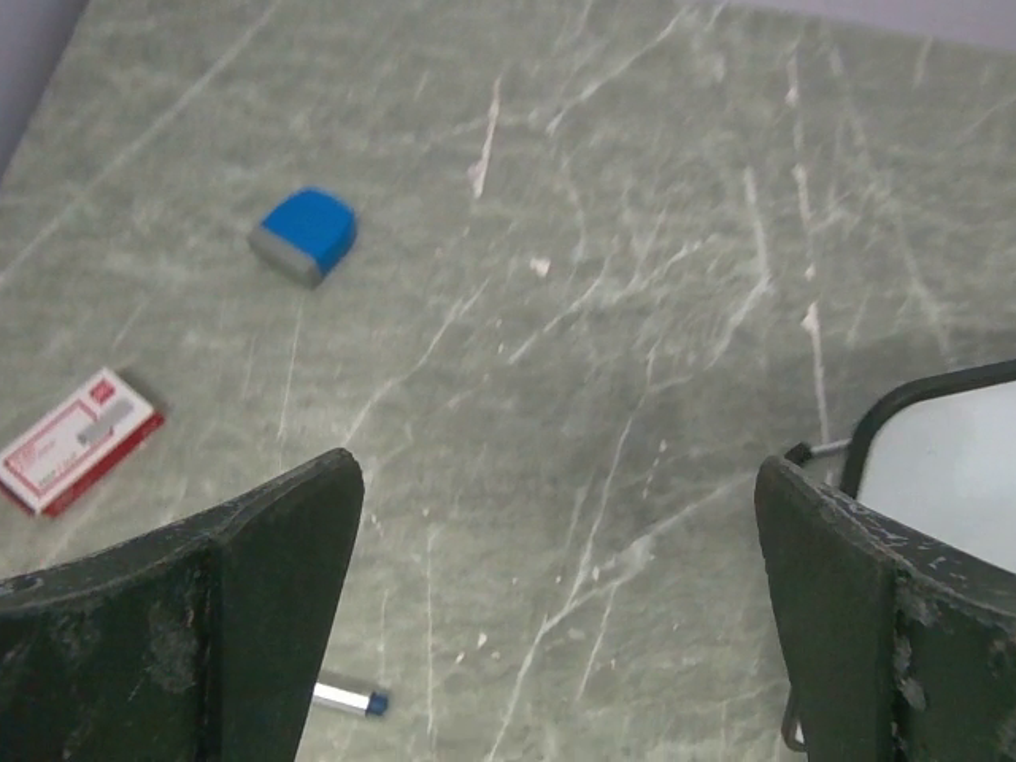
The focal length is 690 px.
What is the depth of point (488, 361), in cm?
40.1
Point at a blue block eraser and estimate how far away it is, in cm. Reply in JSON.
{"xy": [304, 234], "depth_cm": 39.2}
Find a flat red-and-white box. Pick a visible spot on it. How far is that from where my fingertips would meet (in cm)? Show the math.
Where the fingertips would meet: at (555, 466), depth ≈ 14.9 cm
Flat red-and-white box: at (73, 442), depth ≈ 33.9 cm
Ahead = object depth − fingertip depth = 33.9 − 14.9 = 19.0 cm
Right of the fingertips ≈ -24.9 cm
Down from the fingertips ≈ 1.1 cm
Distance = √(ahead² + right² + down²) = √(19.0² + (-24.9)² + 1.1²) = 31.3 cm
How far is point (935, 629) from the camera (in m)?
0.074
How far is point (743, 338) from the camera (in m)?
0.432
